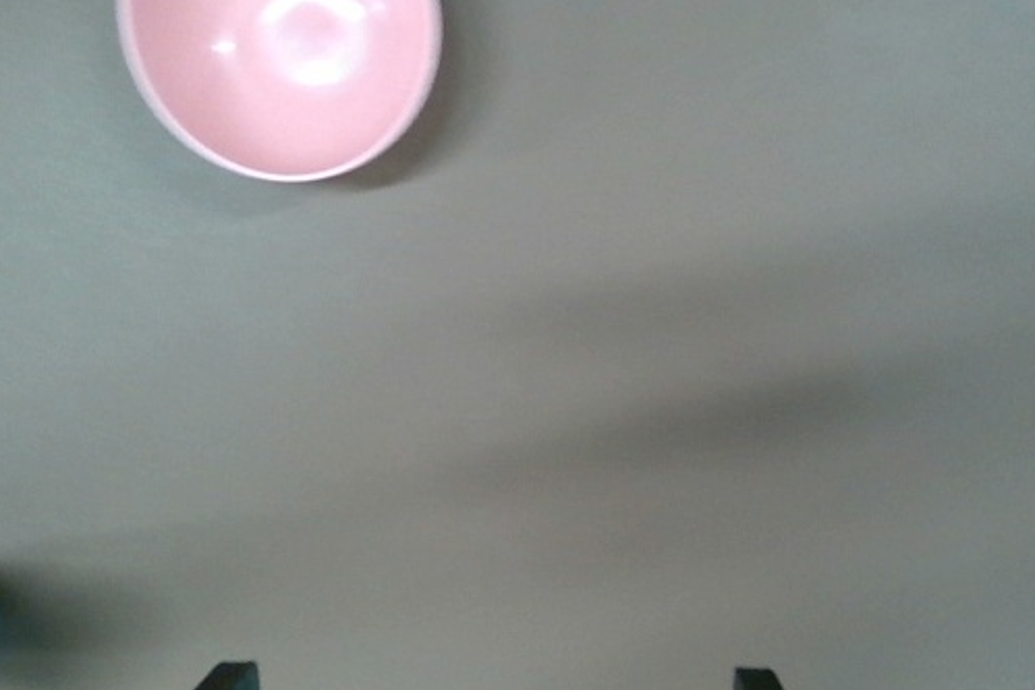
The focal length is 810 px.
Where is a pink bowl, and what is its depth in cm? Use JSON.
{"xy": [278, 30], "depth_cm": 39.0}
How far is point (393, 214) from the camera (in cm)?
42.6
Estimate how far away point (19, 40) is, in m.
0.392
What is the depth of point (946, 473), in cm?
48.7
